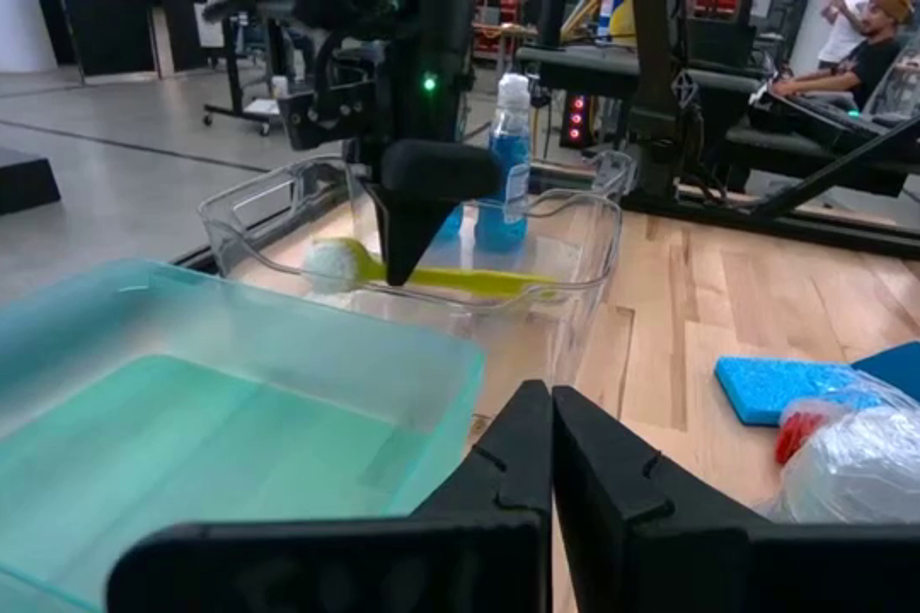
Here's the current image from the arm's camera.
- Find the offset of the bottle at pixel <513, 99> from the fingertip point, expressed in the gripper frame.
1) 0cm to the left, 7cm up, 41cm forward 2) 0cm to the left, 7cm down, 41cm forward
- 1
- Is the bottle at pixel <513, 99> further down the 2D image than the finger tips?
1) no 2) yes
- 1
